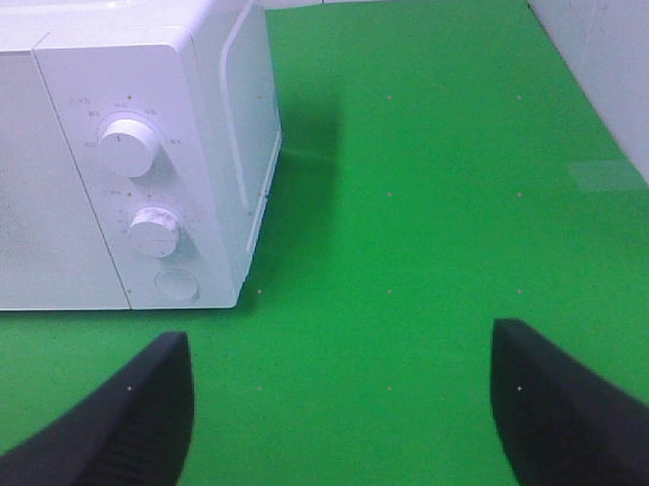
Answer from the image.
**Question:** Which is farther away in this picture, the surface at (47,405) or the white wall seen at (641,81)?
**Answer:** white wall seen at (641,81)

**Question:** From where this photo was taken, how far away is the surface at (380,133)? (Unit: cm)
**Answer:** 72.7

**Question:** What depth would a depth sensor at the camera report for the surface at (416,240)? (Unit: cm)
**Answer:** 57.7

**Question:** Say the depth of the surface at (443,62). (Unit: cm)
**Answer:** 86.1

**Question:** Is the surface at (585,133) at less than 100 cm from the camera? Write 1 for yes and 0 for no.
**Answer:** 1

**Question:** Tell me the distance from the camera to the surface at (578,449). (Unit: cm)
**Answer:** 8.6

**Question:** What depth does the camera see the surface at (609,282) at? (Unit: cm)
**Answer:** 51.9

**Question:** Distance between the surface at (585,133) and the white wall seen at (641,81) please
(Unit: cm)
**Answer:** 8.8

